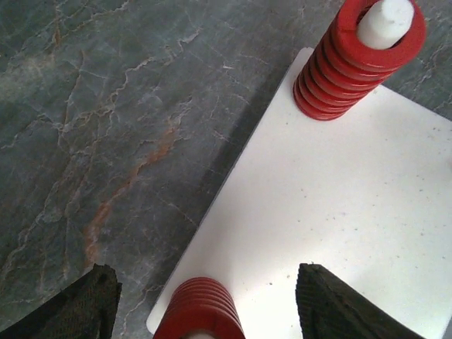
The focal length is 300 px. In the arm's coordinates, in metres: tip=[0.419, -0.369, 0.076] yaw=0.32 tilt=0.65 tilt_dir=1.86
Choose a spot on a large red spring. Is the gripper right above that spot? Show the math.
Large red spring: pixel (342, 70)
Where the gripper would land: (211, 295)
Offset right in the picture: about 0.049 m
Offset up in the picture: about 0.078 m
Picture right, in the arm's axes = (cos(yaw), sin(yaw)) = (cos(0.32), sin(0.32)) = (0.949, 0.315)
Picture up, in the arm's axes = (-sin(yaw), cos(yaw)) = (-0.315, 0.949)
Move = offset right * picture right + offset up * picture up = 0.049 * (0.949, 0.315) + 0.078 * (-0.315, 0.949) = (0.022, 0.089) m
Goal = tip + move = (0.419, -0.369) + (0.022, 0.089) = (0.441, -0.280) m
Distance to move = sqrt(0.022^2 + 0.089^2) = 0.092 m
Lined up (within 0.02 m)? 0.092 >= 0.02, so no
